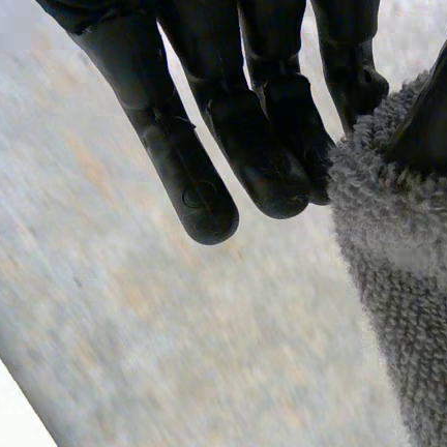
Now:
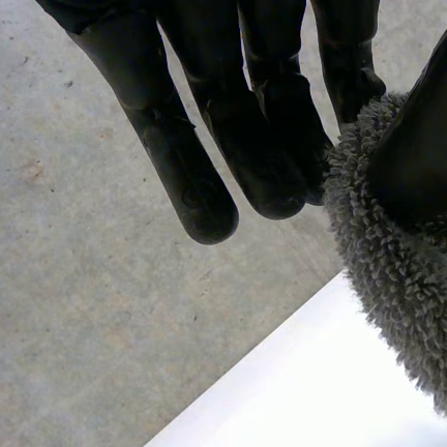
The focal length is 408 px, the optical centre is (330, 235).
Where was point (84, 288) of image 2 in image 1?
[265, 359]
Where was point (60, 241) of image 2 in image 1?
[245, 309]
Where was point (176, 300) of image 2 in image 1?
[353, 378]
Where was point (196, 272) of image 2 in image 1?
[374, 348]
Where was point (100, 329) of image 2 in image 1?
[278, 404]
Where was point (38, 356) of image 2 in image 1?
[220, 428]
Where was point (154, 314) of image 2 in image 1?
[331, 391]
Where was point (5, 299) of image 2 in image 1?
[195, 366]
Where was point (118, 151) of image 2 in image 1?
[302, 216]
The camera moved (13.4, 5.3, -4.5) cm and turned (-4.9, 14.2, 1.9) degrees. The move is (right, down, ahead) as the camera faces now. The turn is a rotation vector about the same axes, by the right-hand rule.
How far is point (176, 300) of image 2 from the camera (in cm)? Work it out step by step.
Same point in image 1: (353, 378)
Lens distortion: small
Without the rotation = (353, 378) rotated by (4.9, -14.2, -1.9) degrees = (256, 342)
Parallax in x = 256 - 176 = 80 px
Pixels from centre = 256 - 330 = -74 px
Depth = (focal length × move right - pixels from centre × move ahead) / parallax = (408 × 13.4 - (-74) × (-4.5)) / 80 = (5467.2 - 333) / 80 = 5134.2 / 80 = 64.2 cm
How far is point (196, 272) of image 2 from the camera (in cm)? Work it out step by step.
Same point in image 1: (374, 348)
Lens distortion: small
Without the rotation = (374, 348) rotated by (4.9, -14.2, -1.9) degrees = (276, 312)
Parallax in x = 276 - 196 = 80 px
Pixels from centre = 276 - 330 = -54 px
Depth = (focal length × move right - pixels from centre × move ahead) / parallax = (408 × 13.4 - (-54) × (-4.5)) / 80 = (5467.2 - 243) / 80 = 5224.2 / 80 = 65.3 cm
